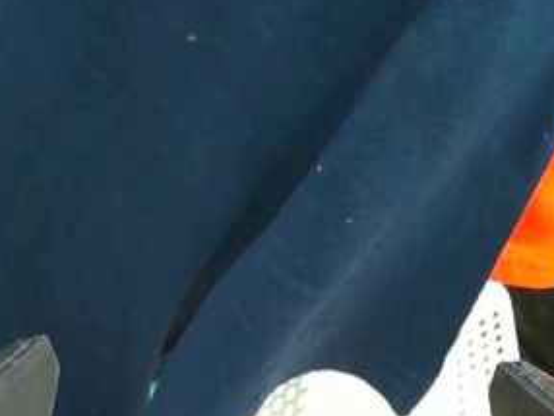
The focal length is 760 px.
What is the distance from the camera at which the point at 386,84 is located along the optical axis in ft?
0.72

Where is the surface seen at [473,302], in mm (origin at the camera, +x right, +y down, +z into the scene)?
(74, 36, 285)

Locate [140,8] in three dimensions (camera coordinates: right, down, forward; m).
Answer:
(-0.048, -0.069, 0.271)

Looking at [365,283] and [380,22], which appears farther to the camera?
[365,283]

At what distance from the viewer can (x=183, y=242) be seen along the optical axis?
30.1 centimetres

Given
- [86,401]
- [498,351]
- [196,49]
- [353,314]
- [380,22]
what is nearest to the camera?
[380,22]

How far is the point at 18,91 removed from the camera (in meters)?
0.31

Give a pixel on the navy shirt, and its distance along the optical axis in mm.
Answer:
(126,95), 287 mm

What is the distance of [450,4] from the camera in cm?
20.6

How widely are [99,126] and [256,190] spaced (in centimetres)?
7.0

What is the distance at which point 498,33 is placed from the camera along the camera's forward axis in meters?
0.21

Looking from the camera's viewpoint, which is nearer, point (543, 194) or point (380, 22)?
point (380, 22)

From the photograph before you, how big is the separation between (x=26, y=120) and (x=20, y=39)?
33 millimetres

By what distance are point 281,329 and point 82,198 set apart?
0.361 feet

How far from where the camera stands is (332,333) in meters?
0.30

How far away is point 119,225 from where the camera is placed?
0.31 m

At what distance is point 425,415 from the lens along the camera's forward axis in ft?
2.01

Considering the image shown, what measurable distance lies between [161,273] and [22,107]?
0.292 ft
